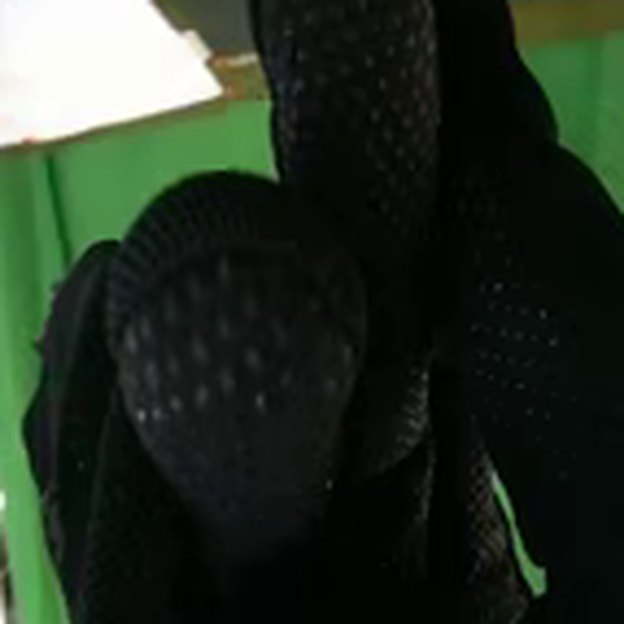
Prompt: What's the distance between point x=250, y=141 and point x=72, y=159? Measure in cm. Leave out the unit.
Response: 48.3

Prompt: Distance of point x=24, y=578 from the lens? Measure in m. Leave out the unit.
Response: 1.375

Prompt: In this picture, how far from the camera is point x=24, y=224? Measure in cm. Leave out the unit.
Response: 131.5

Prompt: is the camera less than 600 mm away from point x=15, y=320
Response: no

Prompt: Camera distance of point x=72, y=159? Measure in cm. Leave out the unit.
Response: 130.3

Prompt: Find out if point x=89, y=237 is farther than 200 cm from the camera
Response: no

